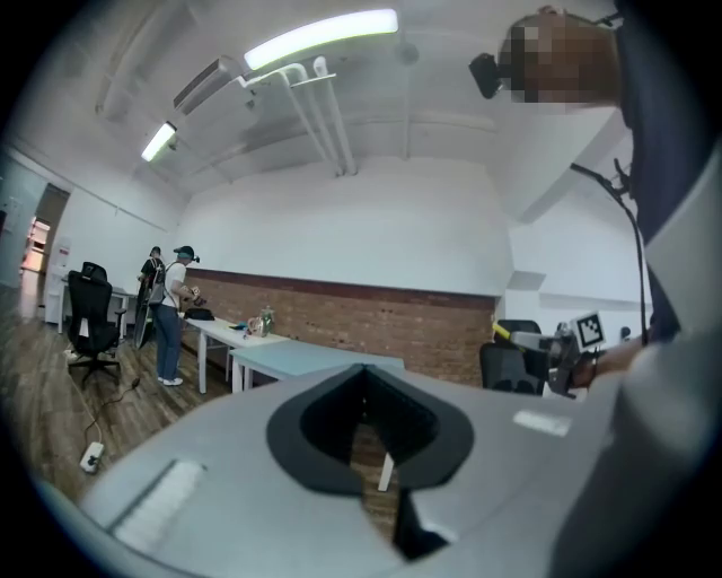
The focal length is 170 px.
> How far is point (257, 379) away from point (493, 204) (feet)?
It's about 11.2 ft.
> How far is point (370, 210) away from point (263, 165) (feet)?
It's about 6.2 ft.
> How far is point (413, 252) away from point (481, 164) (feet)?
It's about 5.1 ft.
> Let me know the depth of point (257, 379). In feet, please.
I'd estimate 5.7 ft.
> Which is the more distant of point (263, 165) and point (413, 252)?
Point (263, 165) lies farther out.
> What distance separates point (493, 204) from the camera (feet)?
Around 4.9 ft.
